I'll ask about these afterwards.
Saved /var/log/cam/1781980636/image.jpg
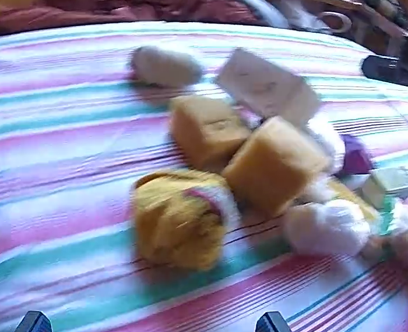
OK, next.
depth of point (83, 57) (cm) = 38.5
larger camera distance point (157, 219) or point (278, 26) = point (278, 26)
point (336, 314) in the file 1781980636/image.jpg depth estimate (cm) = 22.8
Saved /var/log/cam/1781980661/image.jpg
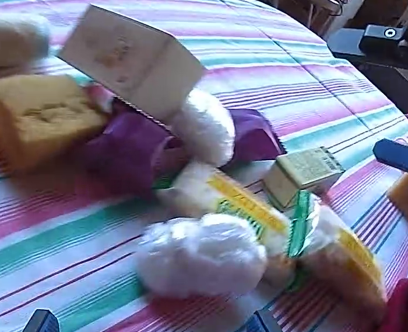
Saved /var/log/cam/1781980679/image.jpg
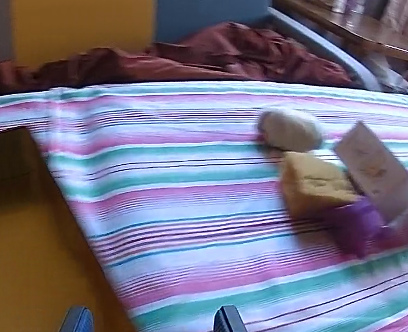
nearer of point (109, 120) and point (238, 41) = point (109, 120)
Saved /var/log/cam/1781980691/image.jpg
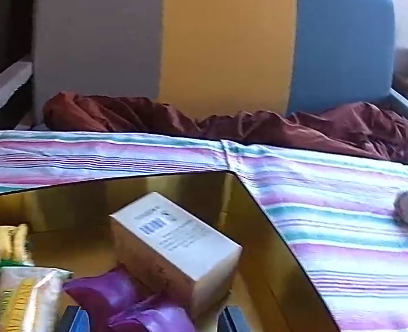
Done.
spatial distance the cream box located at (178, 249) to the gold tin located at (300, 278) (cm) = 9.4
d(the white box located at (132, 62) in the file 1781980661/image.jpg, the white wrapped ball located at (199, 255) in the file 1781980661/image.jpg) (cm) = 12.6
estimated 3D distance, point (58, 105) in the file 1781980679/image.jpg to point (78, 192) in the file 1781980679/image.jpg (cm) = 16.0
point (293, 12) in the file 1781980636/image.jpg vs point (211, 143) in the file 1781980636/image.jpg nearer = point (211, 143) in the file 1781980636/image.jpg
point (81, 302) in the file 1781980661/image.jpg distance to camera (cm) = 15.8
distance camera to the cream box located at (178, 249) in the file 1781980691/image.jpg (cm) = 25.5
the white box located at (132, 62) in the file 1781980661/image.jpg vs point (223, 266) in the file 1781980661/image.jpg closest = point (223, 266) in the file 1781980661/image.jpg
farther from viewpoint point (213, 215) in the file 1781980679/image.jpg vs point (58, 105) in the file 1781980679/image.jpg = point (58, 105) in the file 1781980679/image.jpg
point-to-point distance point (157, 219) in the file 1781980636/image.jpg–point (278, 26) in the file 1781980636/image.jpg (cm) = 68.1
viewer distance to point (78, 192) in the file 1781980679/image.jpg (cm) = 30.5
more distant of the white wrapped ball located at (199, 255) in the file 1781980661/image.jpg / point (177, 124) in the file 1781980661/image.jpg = point (177, 124) in the file 1781980661/image.jpg
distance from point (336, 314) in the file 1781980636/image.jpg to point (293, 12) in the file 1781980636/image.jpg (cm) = 114.3
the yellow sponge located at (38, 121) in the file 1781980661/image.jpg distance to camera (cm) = 19.0
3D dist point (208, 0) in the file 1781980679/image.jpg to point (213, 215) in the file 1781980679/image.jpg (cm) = 84.3
